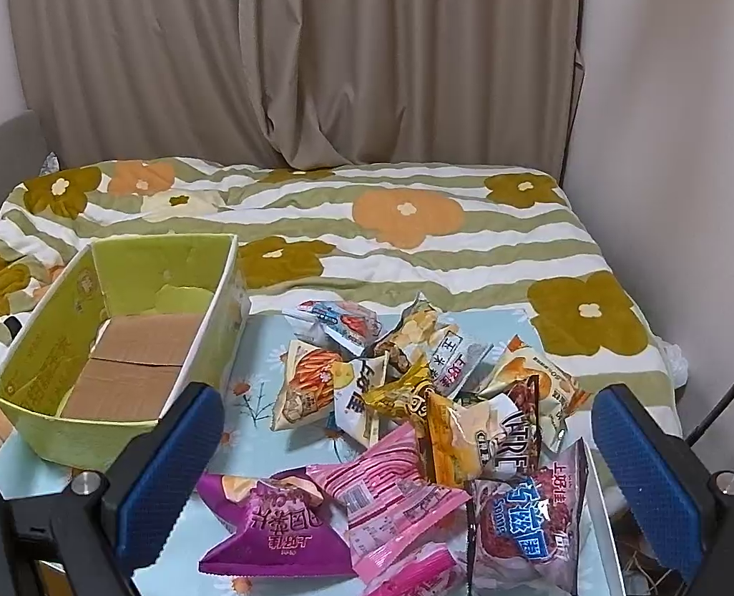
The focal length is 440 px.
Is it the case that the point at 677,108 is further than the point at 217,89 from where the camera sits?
No

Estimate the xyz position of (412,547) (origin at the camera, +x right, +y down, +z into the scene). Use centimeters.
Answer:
(3.4, 21.0, 32.5)

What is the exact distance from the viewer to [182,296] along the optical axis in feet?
1.987

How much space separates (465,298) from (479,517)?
64.7cm

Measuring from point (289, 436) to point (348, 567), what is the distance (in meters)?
0.171

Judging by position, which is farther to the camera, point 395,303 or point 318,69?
point 318,69

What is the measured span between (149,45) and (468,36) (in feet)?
3.815

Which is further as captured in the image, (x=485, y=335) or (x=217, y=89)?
(x=217, y=89)

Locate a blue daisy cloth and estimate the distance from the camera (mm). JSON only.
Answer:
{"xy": [260, 398], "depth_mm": 501}

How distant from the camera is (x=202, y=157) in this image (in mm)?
1593

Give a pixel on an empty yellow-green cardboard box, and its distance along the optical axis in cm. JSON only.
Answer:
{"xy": [45, 391], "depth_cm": 42.9}

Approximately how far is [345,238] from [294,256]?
0.146 m

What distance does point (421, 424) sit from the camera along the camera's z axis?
0.399 metres

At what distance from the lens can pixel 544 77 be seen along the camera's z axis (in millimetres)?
1340

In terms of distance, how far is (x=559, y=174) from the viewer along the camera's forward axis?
151.3cm

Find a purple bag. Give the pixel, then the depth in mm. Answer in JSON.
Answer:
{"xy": [271, 533], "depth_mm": 293}

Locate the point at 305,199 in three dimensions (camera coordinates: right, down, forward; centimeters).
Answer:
(-17.5, -27.4, 121.4)

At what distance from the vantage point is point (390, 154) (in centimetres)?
157.7

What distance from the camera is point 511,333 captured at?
0.566 meters

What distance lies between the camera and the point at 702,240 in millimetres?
749
